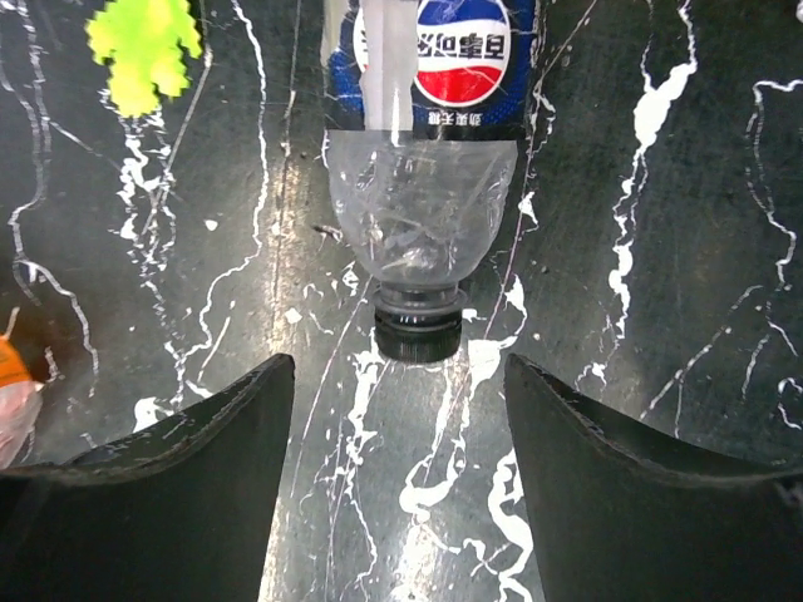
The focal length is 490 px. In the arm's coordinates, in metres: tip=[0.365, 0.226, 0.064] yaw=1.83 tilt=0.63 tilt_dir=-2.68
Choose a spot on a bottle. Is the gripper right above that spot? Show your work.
Bottle: pixel (428, 75)
Where the gripper would land: (406, 356)
Error right in the picture ≈ 0.010 m
Error up in the picture ≈ 0.079 m
Picture right, in the arm's axes = (cos(yaw), sin(yaw)) = (cos(1.83), sin(1.83)) = (-0.256, 0.967)
Picture up, in the arm's axes = (-sin(yaw), cos(yaw)) = (-0.967, -0.256)
Move = error right * picture right + error up * picture up = 0.010 * (-0.256, 0.967) + 0.079 * (-0.967, -0.256) = (-0.079, -0.011) m
Target = tip + move = (0.365, 0.226) + (-0.079, -0.011) = (0.286, 0.215) m
Length of the move = sqrt((-0.079)^2 + (-0.011)^2) = 0.080 m
Lined up (within 0.02 m)? 0.080 >= 0.02, so no
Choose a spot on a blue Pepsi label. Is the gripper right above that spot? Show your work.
Blue Pepsi label: pixel (472, 80)
Where the gripper would land: (406, 356)
Error right in the picture ≈ 0.020 m
Error up in the picture ≈ 0.078 m
Picture right, in the arm's axes = (cos(yaw), sin(yaw)) = (cos(1.83), sin(1.83)) = (-0.256, 0.967)
Picture up, in the arm's axes = (-sin(yaw), cos(yaw)) = (-0.967, -0.256)
Move = error right * picture right + error up * picture up = 0.020 * (-0.256, 0.967) + 0.078 * (-0.967, -0.256) = (-0.081, -0.001) m
Target = tip + move = (0.365, 0.226) + (-0.081, -0.001) = (0.284, 0.225) m
Length of the move = sqrt((-0.081)^2 + (-0.001)^2) = 0.081 m
Lined up (within 0.02 m)? 0.081 >= 0.02, so no
